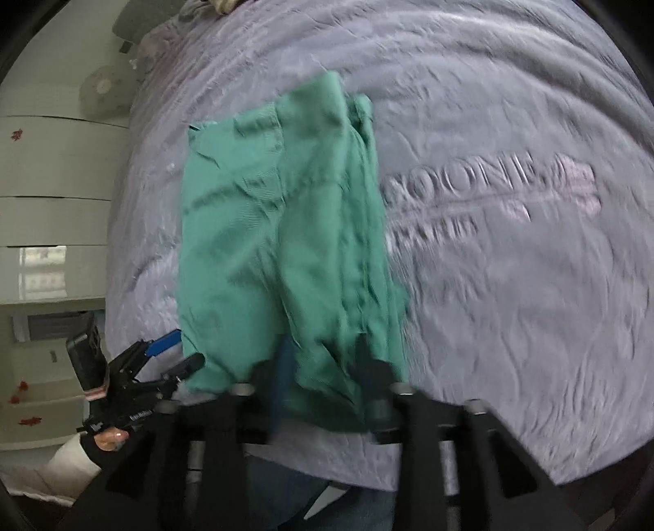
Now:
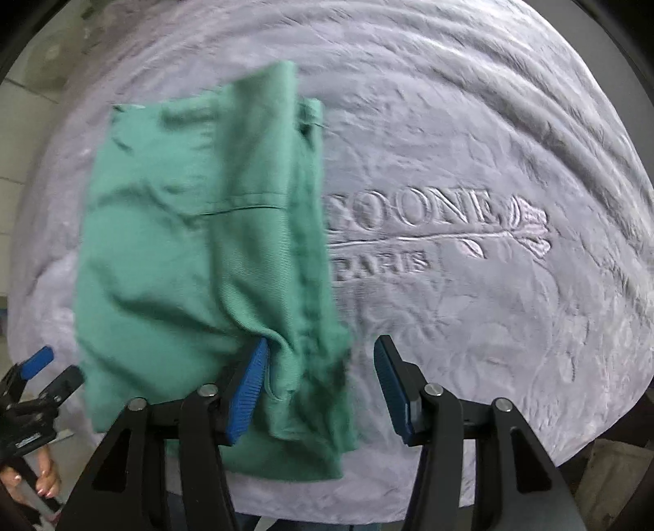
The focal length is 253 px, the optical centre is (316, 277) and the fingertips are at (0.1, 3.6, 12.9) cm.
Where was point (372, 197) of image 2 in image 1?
[424, 172]
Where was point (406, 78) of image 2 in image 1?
[437, 58]
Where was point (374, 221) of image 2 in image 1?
[427, 193]
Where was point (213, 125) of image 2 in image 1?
[280, 129]
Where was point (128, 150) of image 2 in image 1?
[211, 160]
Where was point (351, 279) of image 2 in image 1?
[409, 246]
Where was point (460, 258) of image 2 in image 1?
[507, 221]
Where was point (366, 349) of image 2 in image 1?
[424, 308]
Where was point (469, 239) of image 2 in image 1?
[514, 202]
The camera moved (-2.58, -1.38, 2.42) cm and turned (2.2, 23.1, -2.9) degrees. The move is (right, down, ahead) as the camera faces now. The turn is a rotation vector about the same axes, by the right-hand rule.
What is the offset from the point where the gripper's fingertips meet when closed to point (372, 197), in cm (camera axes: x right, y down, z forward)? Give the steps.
Same point in image 1: (424, 172)
Lens distortion: too large to triangulate
Depth by eye ≈ 15.7 cm
Right of the camera ≈ 3.7 cm
Down from the camera ≈ -5.2 cm
Offset = (right, down, depth) - fingertips = (3.7, -5.2, 15.7) - (0.1, 3.6, 12.9) = (3.6, -8.8, 2.8) cm
Between the fingers? no
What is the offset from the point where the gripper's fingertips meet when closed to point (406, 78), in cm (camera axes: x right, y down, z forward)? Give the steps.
Same point in image 1: (437, 58)
Lens distortion: too large to triangulate
Depth by eye ≈ 15.7 cm
Right of the camera ≈ 7.8 cm
Down from the camera ≈ -17.2 cm
Offset = (right, down, depth) - fingertips = (7.8, -17.2, 15.7) - (0.1, 3.6, 12.9) = (7.7, -20.8, 2.8) cm
Between the fingers? no
